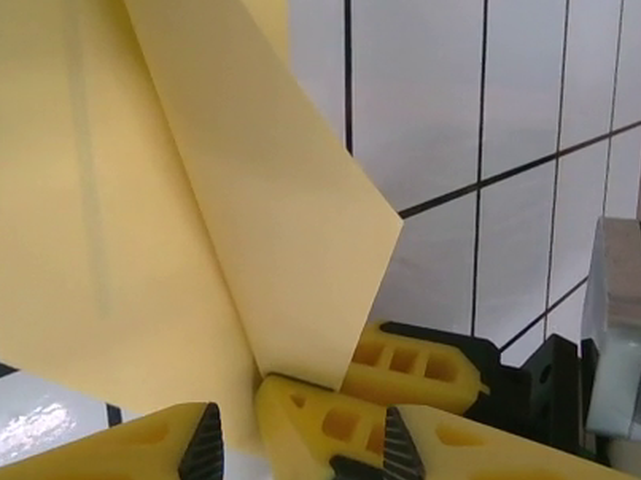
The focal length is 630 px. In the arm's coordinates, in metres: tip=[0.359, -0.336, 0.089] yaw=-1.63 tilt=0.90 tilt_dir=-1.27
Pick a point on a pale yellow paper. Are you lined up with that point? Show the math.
Pale yellow paper: at (104, 294)
Where the gripper would land, going straight down: (43, 313)
Offset right in the image ≈ 0.016 m
Offset up in the image ≈ 0.001 m
Image right, in the arm's axes = (cos(yaw), sin(yaw)) = (cos(-1.63), sin(-1.63)) = (-0.059, -0.998)
Image up, in the arm's axes = (-sin(yaw), cos(yaw)) = (0.998, -0.059)
Move = offset right × image right + offset up × image up = 0.016 × (-0.059, -0.998) + 0.001 × (0.998, -0.059) = (0.000, -0.016) m
Goal = tip + move = (0.359, -0.336) + (0.000, -0.016) = (0.359, -0.352) m
Distance to move = √(0.000² + (-0.016)²) = 0.016 m
Lined up (within 0.02 m)? 0.016 < 0.02, so yes
